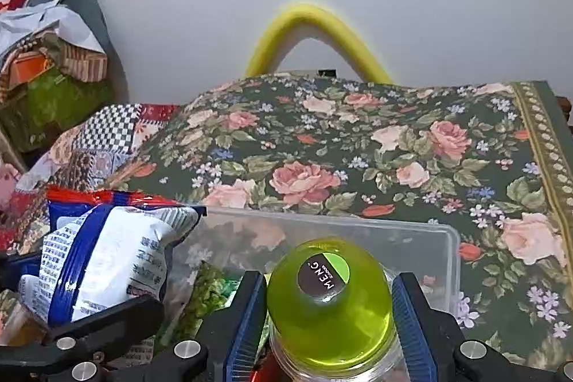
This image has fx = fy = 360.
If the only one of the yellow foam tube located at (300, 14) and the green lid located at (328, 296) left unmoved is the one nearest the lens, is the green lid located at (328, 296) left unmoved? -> yes
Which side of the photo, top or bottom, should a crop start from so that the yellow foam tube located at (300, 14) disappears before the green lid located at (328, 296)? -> top
